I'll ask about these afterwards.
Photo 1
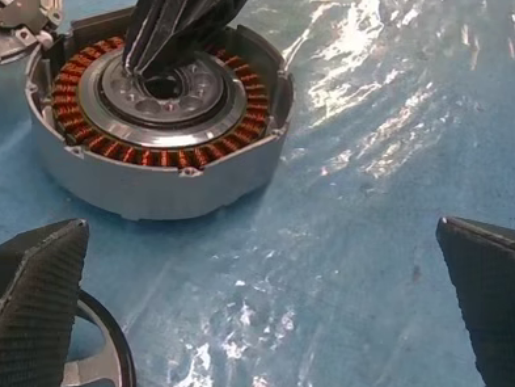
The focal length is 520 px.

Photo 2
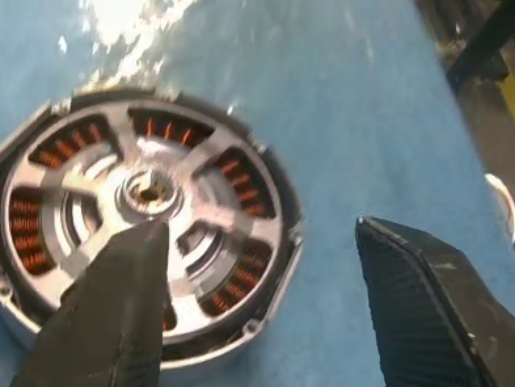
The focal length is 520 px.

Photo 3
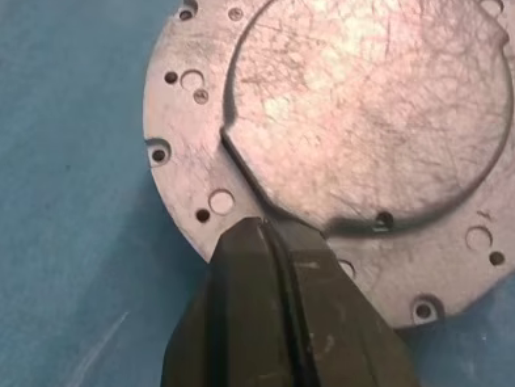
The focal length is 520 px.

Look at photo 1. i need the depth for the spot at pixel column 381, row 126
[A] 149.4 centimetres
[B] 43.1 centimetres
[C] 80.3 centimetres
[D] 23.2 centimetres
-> D
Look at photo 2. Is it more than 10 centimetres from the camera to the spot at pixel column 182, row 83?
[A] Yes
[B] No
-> A
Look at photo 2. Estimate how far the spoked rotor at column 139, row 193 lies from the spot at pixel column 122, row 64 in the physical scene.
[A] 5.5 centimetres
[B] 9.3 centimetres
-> B
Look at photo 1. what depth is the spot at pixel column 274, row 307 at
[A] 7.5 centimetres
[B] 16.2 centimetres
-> B
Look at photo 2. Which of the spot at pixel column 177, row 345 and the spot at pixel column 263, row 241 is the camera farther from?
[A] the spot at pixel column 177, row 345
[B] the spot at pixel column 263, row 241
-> B
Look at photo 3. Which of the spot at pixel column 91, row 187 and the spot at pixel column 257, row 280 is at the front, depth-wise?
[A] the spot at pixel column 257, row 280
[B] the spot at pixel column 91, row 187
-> A
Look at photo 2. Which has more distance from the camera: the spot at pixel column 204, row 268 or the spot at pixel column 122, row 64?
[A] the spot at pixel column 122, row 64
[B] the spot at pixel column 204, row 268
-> A
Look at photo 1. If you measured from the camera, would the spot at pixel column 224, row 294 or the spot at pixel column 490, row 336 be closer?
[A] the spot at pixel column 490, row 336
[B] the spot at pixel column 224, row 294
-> A
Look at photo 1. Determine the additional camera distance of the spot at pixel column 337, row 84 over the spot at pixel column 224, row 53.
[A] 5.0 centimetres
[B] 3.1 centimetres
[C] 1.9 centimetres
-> A
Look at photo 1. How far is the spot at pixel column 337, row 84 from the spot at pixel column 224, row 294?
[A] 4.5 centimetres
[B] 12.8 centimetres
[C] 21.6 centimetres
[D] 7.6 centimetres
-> B
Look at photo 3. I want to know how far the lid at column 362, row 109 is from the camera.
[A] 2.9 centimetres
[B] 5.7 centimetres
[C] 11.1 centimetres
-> C
